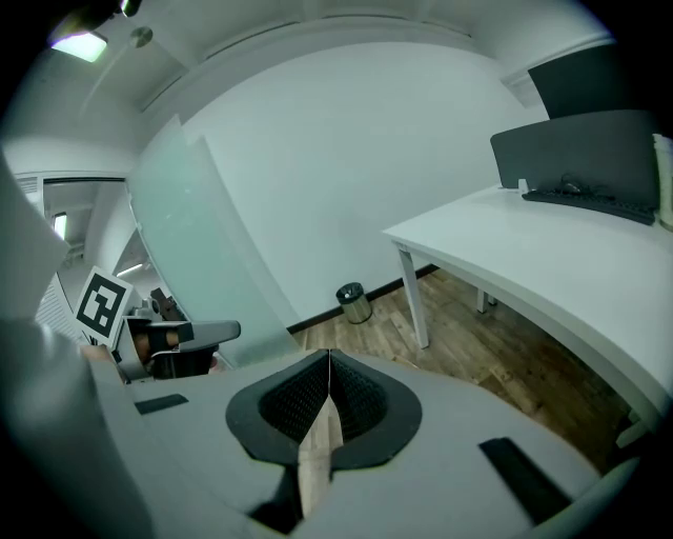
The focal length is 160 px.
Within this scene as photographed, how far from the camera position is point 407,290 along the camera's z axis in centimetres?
72.6

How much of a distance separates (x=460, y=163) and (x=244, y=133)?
6.619ft

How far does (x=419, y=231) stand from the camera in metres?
0.511

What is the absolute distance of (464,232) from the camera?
1.175 feet

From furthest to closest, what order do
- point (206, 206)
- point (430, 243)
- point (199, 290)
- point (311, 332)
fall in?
point (311, 332) > point (199, 290) > point (206, 206) > point (430, 243)

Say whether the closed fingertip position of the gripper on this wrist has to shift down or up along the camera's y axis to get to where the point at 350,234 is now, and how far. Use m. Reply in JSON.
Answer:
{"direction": "up", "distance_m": 0.357}

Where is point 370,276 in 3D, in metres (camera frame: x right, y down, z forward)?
(0.324, 0.067, 1.500)

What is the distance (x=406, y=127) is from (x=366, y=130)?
37.5 centimetres

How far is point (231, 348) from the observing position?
134.2cm

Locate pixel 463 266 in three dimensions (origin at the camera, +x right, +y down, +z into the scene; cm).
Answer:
(25.0, -0.5, 26.7)

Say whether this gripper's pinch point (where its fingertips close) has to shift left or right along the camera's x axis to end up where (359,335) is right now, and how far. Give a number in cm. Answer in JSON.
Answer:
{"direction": "right", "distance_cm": 18.9}

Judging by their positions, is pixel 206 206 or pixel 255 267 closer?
pixel 206 206

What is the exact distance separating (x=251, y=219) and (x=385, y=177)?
1.203 meters

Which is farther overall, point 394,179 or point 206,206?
point 394,179

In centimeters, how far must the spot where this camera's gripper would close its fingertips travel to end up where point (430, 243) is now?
40.0

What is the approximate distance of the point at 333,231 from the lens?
1340 millimetres

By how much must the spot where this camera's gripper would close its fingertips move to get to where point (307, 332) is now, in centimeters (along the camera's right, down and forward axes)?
(-29.6, 59.9, 146.8)

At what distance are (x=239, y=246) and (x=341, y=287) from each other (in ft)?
3.117

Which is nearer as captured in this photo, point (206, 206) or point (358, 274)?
point (206, 206)

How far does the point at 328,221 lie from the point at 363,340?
3.301 ft

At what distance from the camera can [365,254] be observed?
1.424m

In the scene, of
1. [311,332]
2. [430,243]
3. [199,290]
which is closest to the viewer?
[430,243]

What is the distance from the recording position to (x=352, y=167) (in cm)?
117.8

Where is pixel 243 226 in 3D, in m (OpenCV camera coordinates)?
(-0.811, -0.369, 1.247)

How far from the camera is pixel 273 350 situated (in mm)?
1351

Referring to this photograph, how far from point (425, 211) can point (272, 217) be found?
4.490 ft

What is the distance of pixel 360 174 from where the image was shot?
1197 mm
